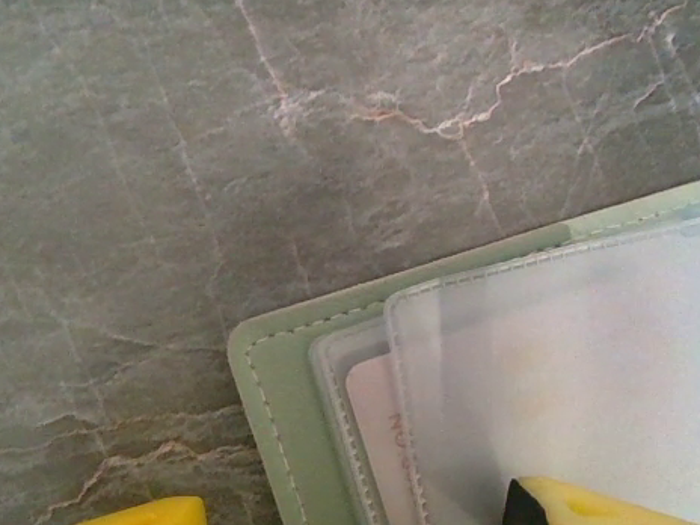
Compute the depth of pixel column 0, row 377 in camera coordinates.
8.9 centimeters
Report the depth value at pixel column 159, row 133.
8.9 centimeters
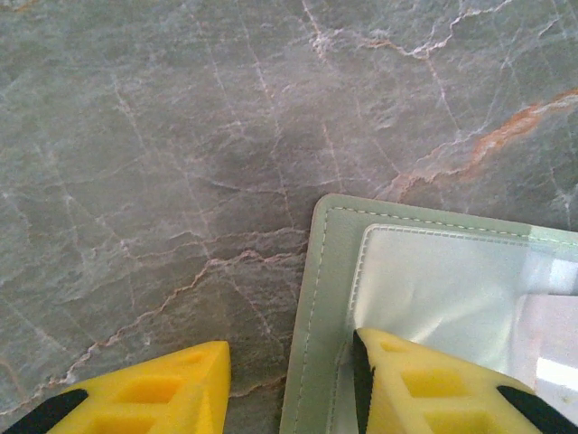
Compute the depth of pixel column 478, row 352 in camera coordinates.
9.6 centimeters
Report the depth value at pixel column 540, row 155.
9.5 centimeters
